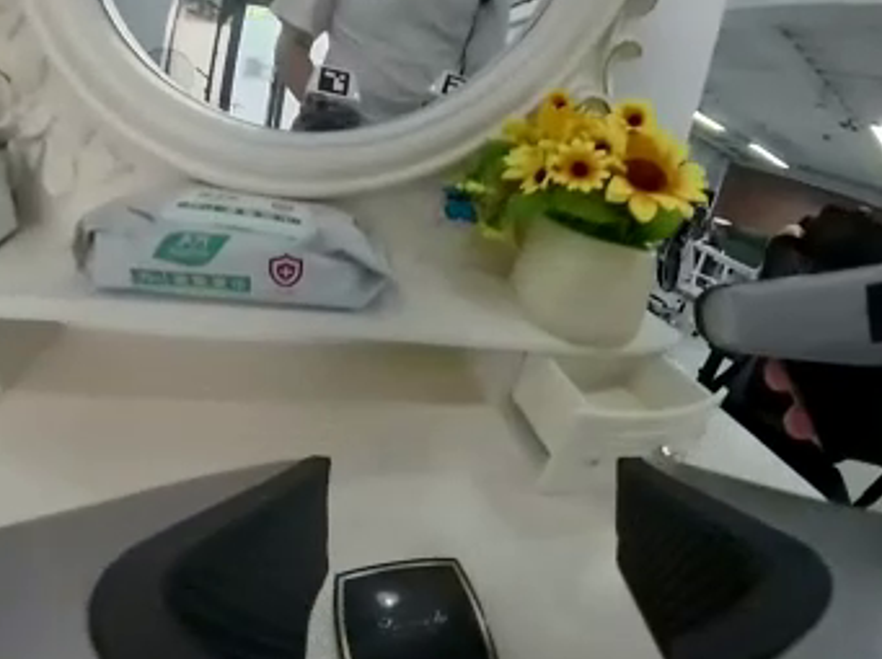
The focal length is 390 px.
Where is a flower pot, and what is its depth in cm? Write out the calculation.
Pixel: (578, 288)
Opposite edges: (566, 338), (592, 238)
Apparent size = √((592 - 566)² + (338 - 238)²) = 103 px
Actual size ≈ 7.6 cm
Depth = focal length × actual size / apparent size = 390 × 7.6 / 103 = 28.8 cm
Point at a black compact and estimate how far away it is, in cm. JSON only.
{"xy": [412, 629], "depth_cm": 13.5}
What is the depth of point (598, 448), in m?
0.238
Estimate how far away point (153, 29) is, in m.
0.222
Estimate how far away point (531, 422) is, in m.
0.298
